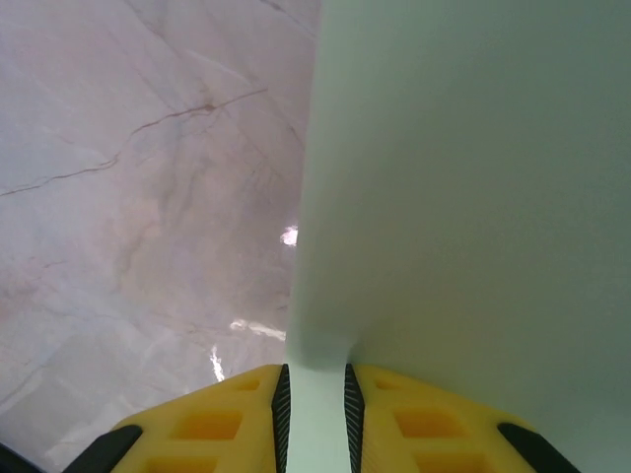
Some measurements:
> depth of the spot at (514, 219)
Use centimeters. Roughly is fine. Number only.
6
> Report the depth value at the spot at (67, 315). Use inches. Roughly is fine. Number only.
6
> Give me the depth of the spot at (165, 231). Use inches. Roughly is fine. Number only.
4
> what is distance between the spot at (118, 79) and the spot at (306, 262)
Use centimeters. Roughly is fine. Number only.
6
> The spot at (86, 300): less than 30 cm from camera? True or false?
True.
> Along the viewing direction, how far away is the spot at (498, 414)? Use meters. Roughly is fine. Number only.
0.06
